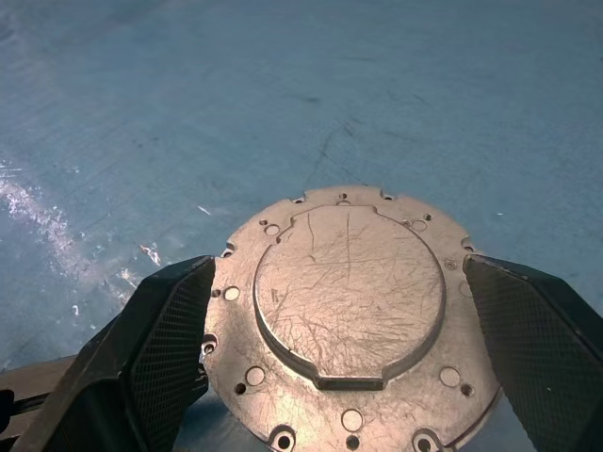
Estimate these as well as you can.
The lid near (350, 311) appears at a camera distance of 9.6 cm.
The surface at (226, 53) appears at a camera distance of 31.6 cm.
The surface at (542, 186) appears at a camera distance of 18.6 cm.
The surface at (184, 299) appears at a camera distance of 8.2 cm.
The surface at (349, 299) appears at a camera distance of 9.8 cm.
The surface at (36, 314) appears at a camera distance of 16.7 cm.
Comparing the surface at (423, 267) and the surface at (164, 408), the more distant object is the surface at (423, 267).
